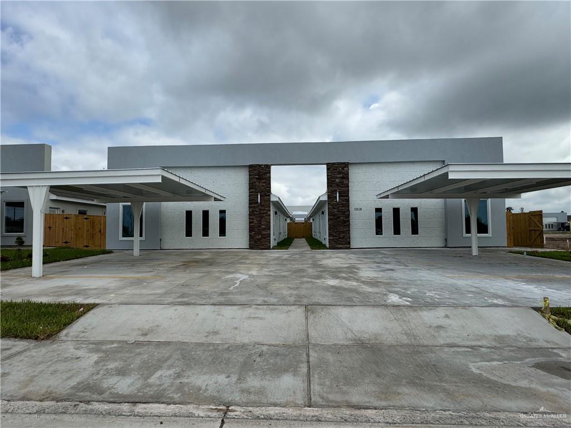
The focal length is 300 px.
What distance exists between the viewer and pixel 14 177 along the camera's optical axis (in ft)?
31.8

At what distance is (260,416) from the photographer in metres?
2.93

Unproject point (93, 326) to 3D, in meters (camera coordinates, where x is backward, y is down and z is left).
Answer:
(-5.17, 1.92, 3.26)

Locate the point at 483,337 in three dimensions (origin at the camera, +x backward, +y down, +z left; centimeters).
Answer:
(-470, 192, -306)

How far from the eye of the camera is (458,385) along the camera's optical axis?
11.3ft

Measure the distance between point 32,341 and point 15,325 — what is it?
2.37ft

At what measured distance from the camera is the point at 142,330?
4973 millimetres

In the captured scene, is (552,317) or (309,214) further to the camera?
(309,214)

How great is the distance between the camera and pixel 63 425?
2793 millimetres

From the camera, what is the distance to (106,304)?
20.1 feet

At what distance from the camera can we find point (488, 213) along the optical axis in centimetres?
1966

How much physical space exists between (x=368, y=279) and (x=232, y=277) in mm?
3960

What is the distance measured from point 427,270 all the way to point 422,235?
10169mm

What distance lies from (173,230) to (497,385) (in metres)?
19.8

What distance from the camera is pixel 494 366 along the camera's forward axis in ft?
12.7

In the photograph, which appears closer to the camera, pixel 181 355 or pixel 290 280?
pixel 181 355

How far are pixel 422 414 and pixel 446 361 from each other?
4.23 feet

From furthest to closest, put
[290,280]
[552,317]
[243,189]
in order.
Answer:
[243,189] → [290,280] → [552,317]

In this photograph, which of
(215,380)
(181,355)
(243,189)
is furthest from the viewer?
(243,189)

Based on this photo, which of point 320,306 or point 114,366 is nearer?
point 114,366

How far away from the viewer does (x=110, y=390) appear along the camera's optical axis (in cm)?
333

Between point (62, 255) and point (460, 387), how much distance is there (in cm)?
1774

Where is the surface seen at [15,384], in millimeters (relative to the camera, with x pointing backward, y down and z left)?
(-3473, 1949, 3091)
